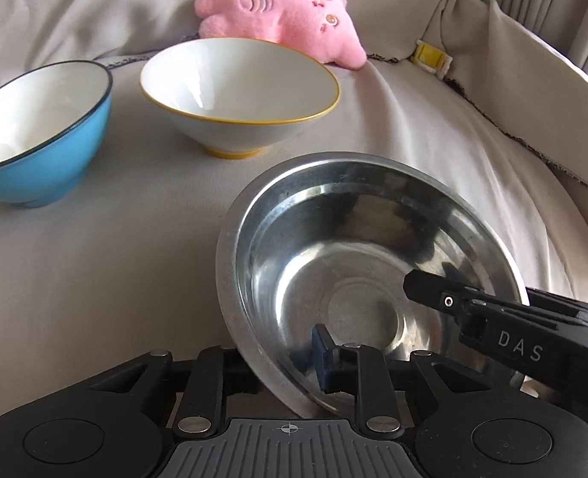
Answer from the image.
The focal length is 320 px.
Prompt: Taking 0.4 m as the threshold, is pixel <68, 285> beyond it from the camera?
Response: no

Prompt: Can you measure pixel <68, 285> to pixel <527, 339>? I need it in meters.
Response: 0.242 m

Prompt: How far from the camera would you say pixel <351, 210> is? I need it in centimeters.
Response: 18.7 cm

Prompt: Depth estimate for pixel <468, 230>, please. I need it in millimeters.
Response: 173 mm

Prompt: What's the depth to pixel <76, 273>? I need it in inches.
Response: 6.7 in

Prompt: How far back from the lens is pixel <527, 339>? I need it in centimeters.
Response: 9.5 cm

